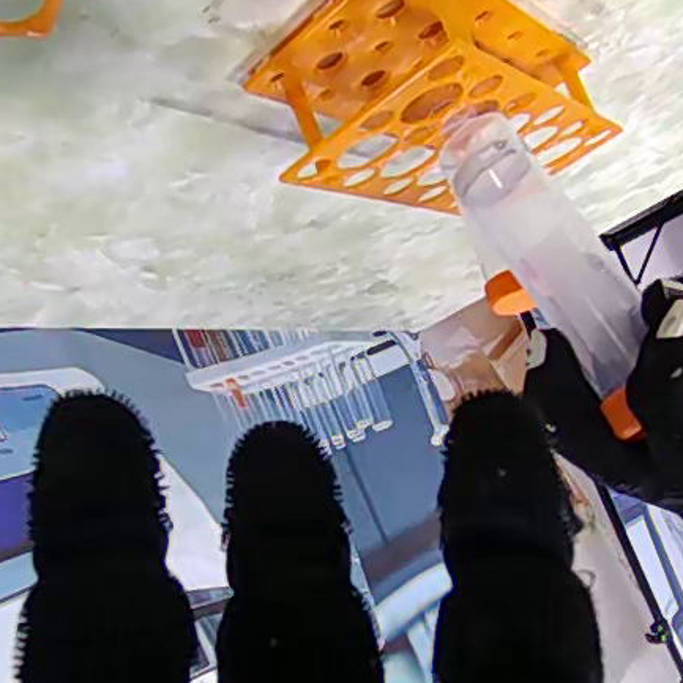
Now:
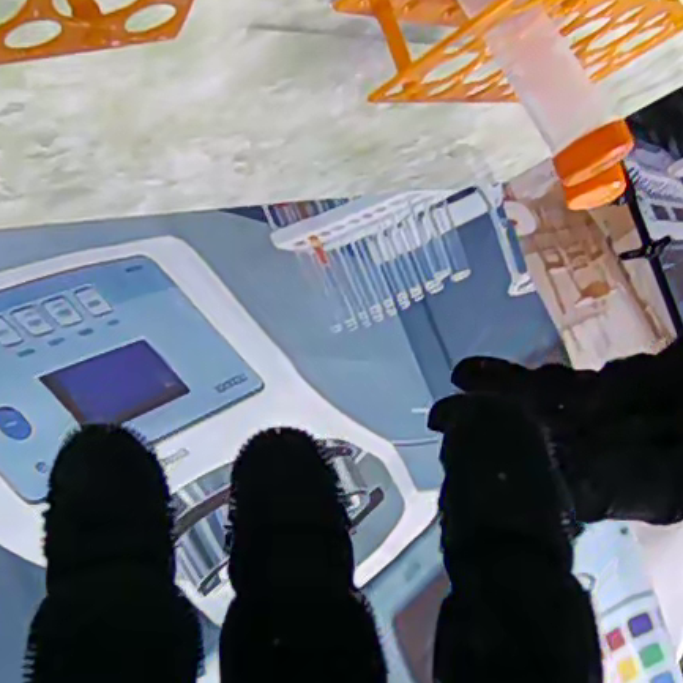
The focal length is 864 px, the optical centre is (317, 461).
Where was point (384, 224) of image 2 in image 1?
[304, 372]
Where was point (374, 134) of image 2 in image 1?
[292, 257]
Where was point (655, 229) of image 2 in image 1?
hidden
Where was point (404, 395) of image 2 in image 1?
hidden
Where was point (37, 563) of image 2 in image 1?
out of view
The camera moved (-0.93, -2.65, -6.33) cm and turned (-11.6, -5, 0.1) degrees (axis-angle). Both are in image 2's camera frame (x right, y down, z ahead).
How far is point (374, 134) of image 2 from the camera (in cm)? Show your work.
Match in image 1: (292, 257)
Lens distortion: small
Without the rotation = (292, 257) rotated by (11.6, 5, -0.1) degrees = (368, 60)
Disparity in y = 60 − 134 = -74 px
Pixels from centre = 60 − 461 = -401 px
Depth = (focal length × move down − pixels from centre × move ahead) / disparity = (864 × (-2.65) − (-401) × (-6.33)) / (-74) = (-2289.6 − 2538.33) / (-74) = -4827.93 / (-74) = 65.2 cm
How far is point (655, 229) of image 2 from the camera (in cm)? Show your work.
Match in image 1: hidden, so can't triangulate
Depth by eye ≈ 161.1 cm
